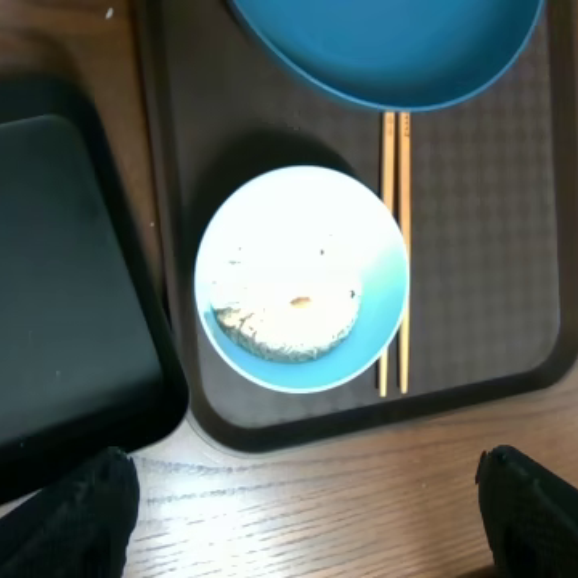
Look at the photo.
Query: need to line up on the brown tray at (244, 122), how much each way
Roughly is fine. Tell me briefly.
Result: Move 3 centimetres left and 3 centimetres up to align with the brown tray at (244, 122).
Query: Would a 10 centimetres advance of the TCP along its approach vector fall short of the brown tray at (244, 122)? Yes or no?
Result: yes
Query: my fingertips and the light-blue bowl at (302, 199): how far apart? Roughly is fine. Tell me briefly.
Result: It's 21 centimetres.
